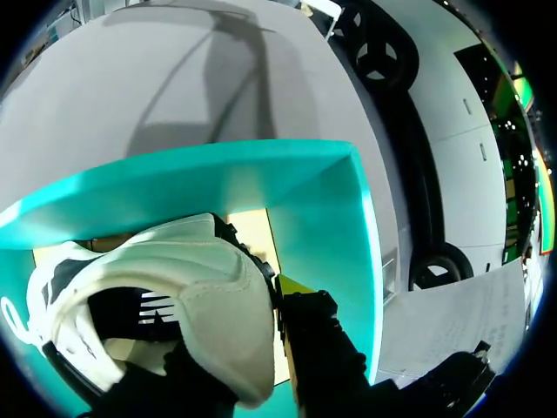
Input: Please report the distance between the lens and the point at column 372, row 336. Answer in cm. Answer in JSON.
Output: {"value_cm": 8.7}
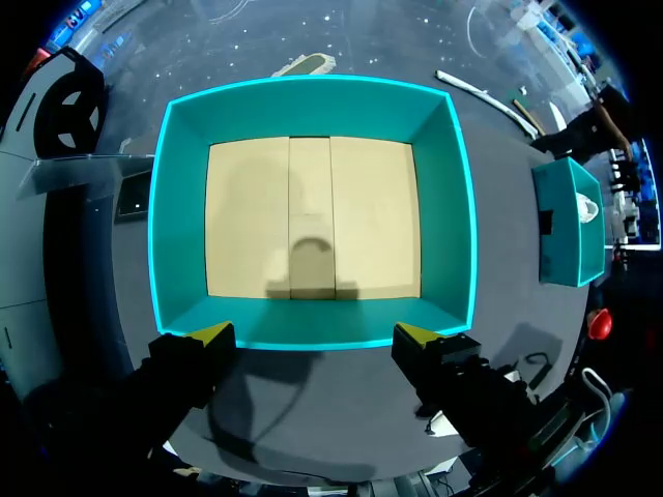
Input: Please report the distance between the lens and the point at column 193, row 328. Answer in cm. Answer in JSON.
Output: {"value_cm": 21.1}
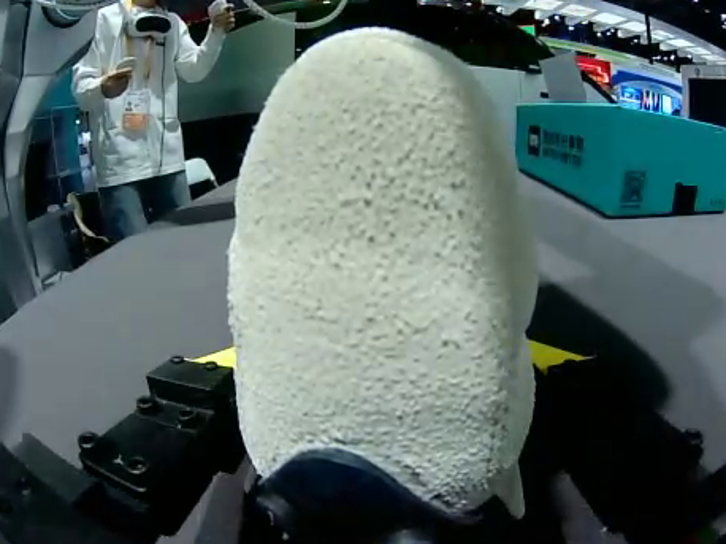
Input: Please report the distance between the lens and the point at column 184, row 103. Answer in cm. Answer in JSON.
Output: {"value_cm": 235.7}
